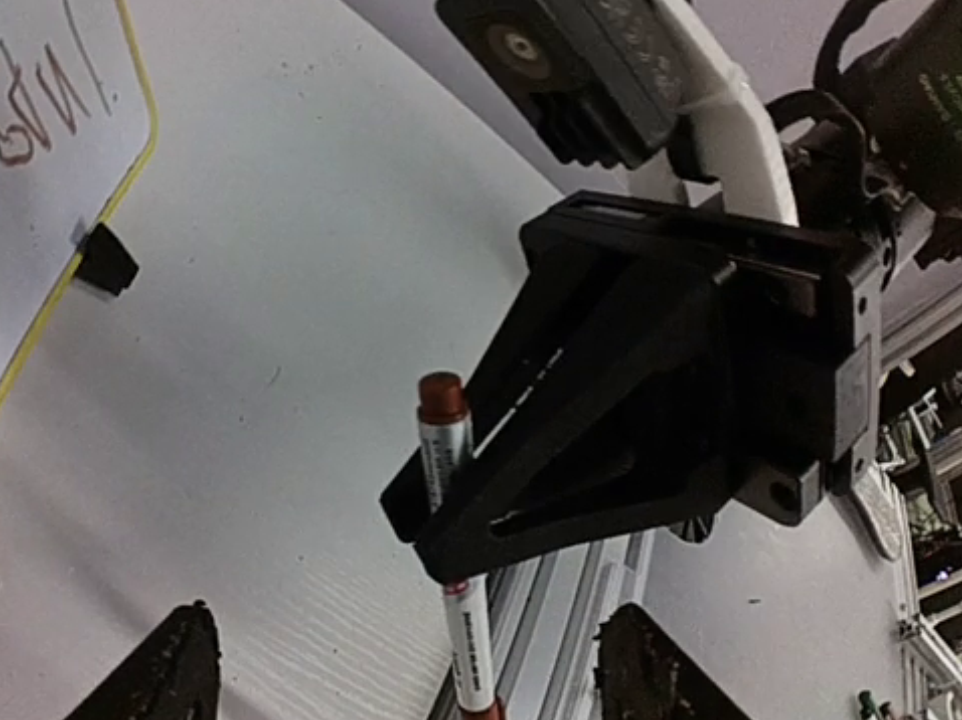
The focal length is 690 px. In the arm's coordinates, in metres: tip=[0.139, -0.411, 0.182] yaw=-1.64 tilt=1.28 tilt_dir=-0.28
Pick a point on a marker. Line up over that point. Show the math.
Marker: at (441, 473)
Going straight down, the gripper lands at: (133, 717)
Gap right in the picture ~ 0.017 m
Gap up in the picture ~ 0.041 m
Picture right, in the arm's axes = (cos(yaw), sin(yaw)) = (cos(-1.64), sin(-1.64)) = (-0.069, -0.998)
Picture up, in the arm's axes = (-sin(yaw), cos(yaw)) = (0.998, -0.069)
Move = gap right * picture right + gap up * picture up = 0.017 * (-0.069, -0.998) + 0.041 * (0.998, -0.069) = (0.040, -0.020) m
Goal = tip + move = (0.139, -0.411) + (0.040, -0.020) = (0.179, -0.431) m
Length of the move = sqrt(0.040**2 + (-0.020)**2) = 0.045 m
Lined up already (within 0.02 m)? 0.045 >= 0.02, so no
